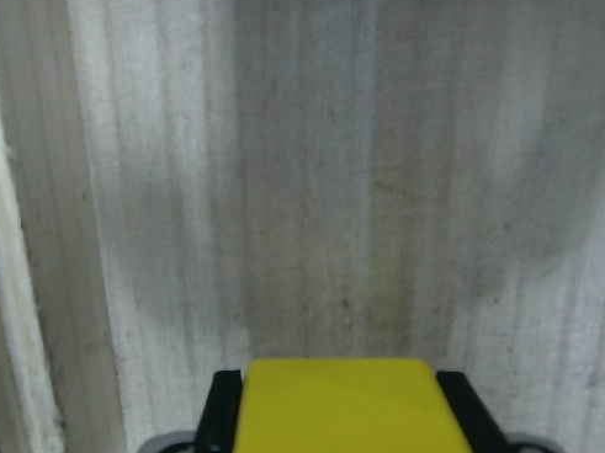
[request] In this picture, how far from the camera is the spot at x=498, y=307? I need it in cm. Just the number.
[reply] 16
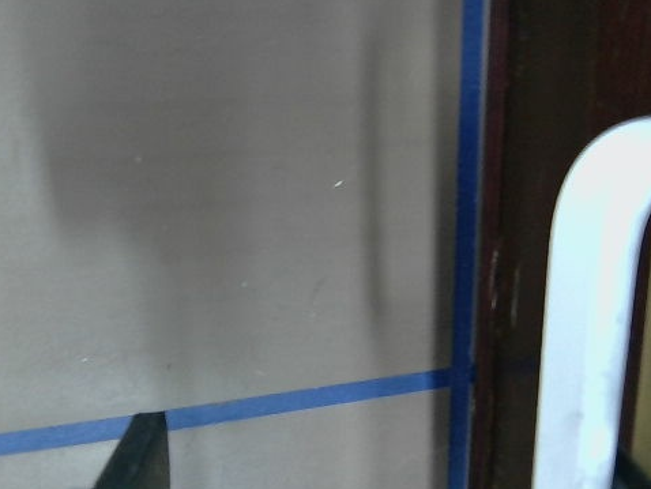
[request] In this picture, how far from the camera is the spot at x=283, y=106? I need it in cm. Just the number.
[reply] 25
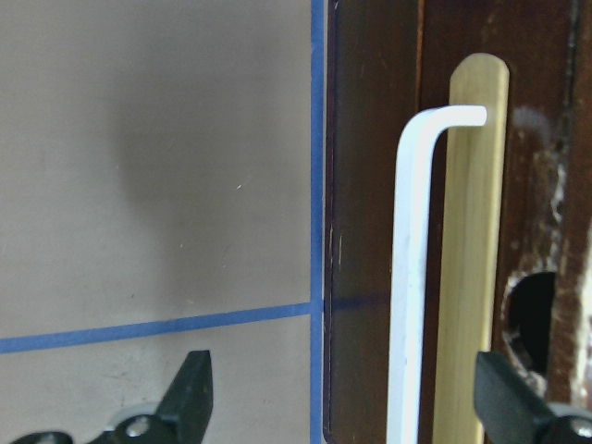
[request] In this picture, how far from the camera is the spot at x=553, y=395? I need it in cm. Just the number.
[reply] 16
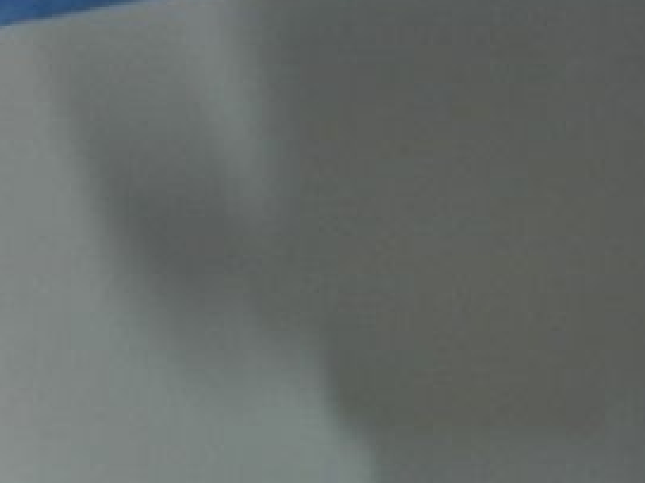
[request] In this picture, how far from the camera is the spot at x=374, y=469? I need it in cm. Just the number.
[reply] 22
